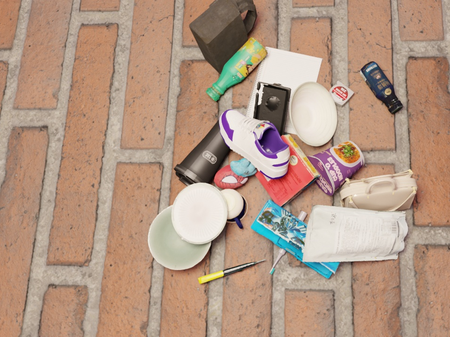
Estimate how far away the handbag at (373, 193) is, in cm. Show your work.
Opposite edges: (341, 199), (417, 188)
Actual span parallel to the image plane ≈ 19.3 cm
Apparent span = √((417 - 341)² + (199 - 188)²) = 77 px
Focal length ≈ 430 px
Depth = focal length · actual span / apparent span = 430 · 19.3 / 77 = 107.8 cm
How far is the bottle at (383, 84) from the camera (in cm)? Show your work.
Opposite edges: (365, 64), (398, 110)
Actual span parallel to the image plane ≈ 16.1 cm
Apparent span = √((398 - 365)² + (110 - 64)²) = 57 px
Depth = focal length · actual span / apparent span = 430 · 16.1 / 57 = 121.5 cm
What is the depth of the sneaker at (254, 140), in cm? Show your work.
Opposite edges: (221, 114), (288, 167)
Actual span parallel to the image plane ≈ 21.6 cm
Apparent span = √((288 - 221)² + (167 - 114)²) = 85 px
Depth = focal length · actual span / apparent span = 430 · 21.6 / 85 = 109.3 cm
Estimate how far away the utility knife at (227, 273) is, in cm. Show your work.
Opposite edges: (198, 281), (264, 259)
Actual span parallel to the image plane ≈ 18.7 cm
Apparent span = √((264 - 198)² + (281 - 259)²) = 70 px
Depth = focal length · actual span / apparent span = 430 · 18.7 / 70 = 114.9 cm
